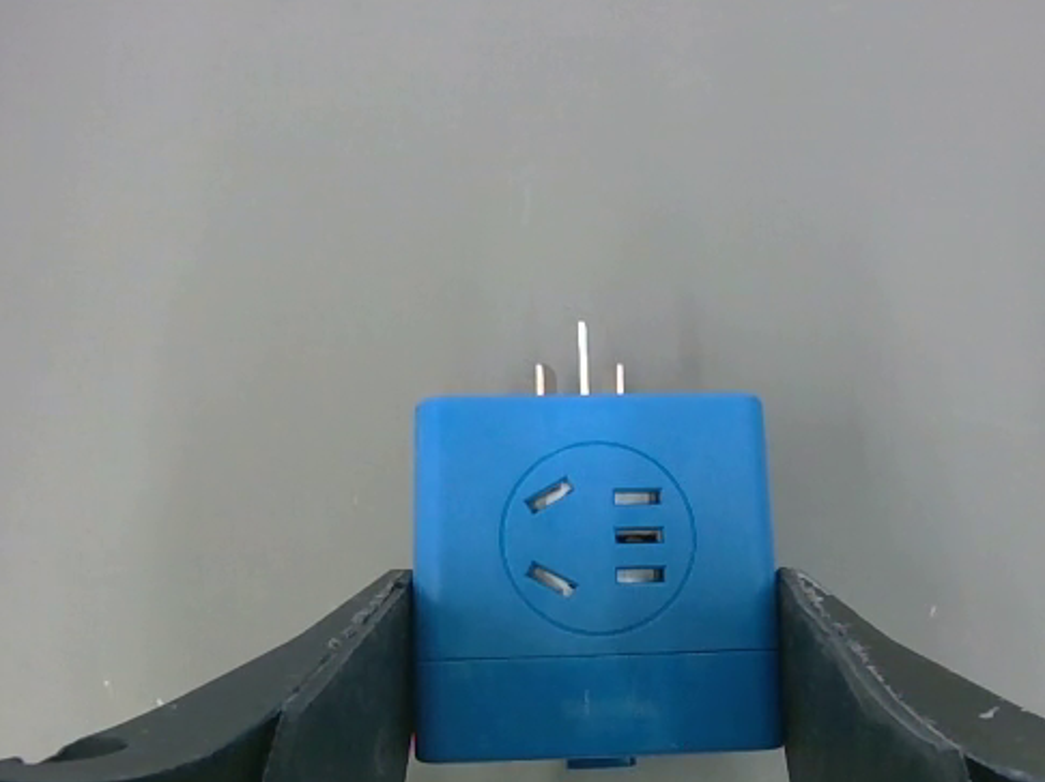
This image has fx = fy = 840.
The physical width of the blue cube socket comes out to 5.6cm.
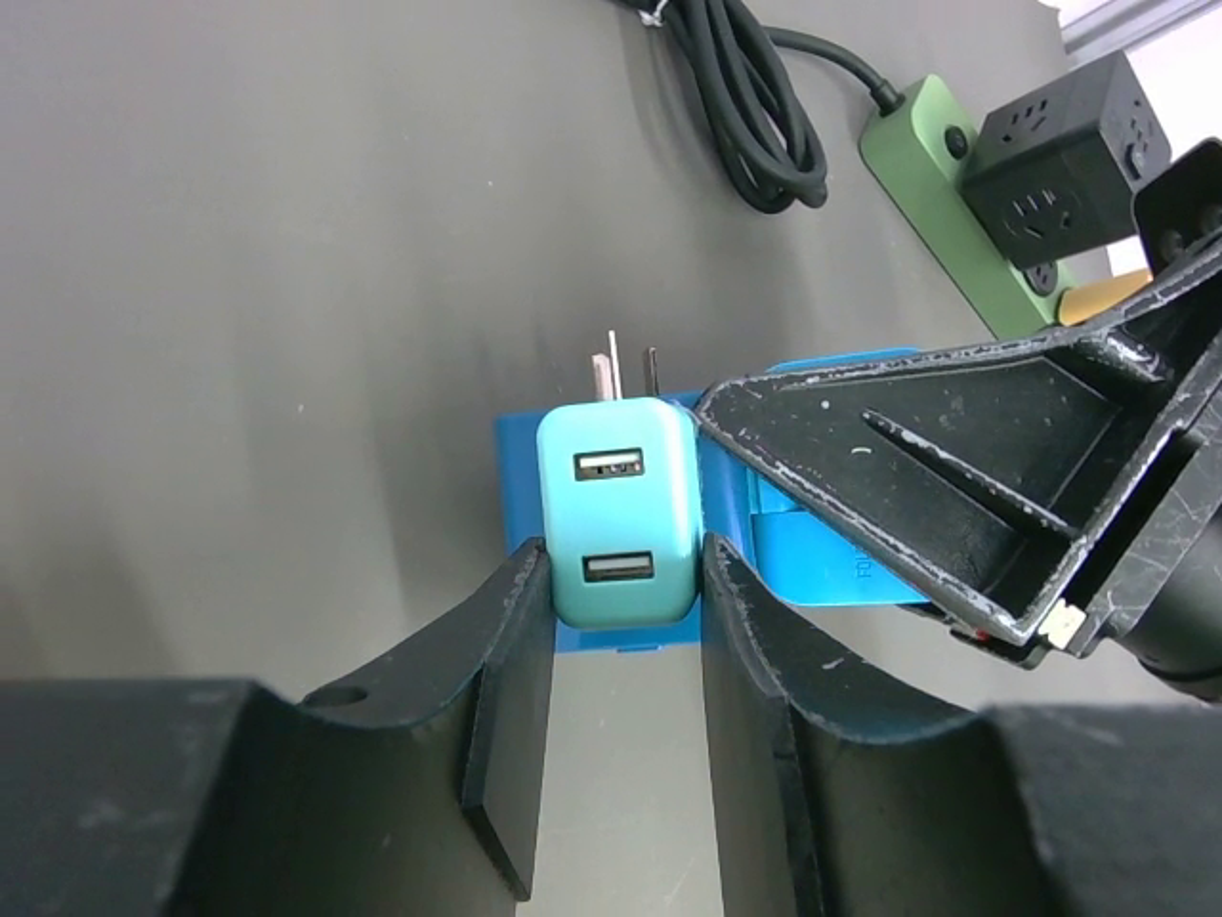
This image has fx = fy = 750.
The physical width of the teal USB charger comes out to 2.7cm.
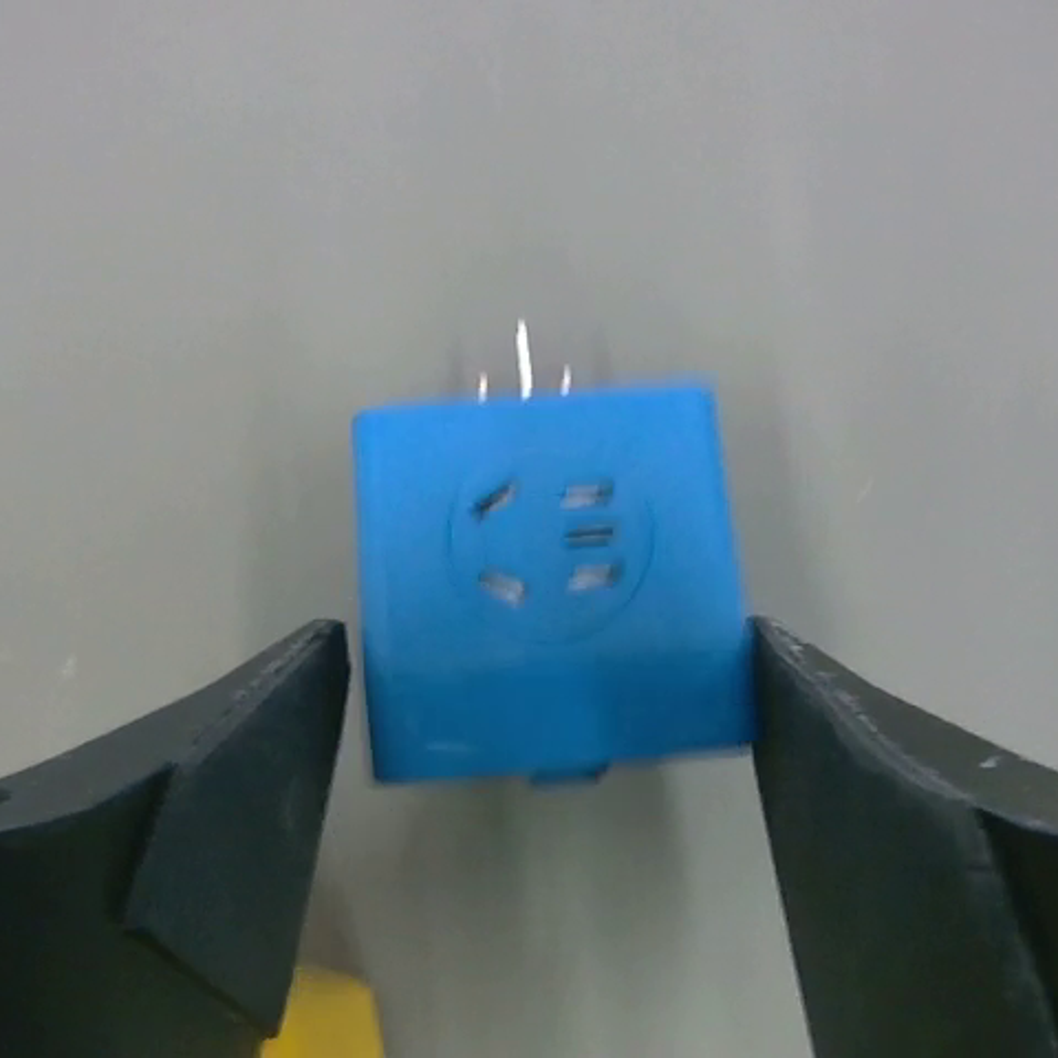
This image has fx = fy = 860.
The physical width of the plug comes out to 5.8cm.
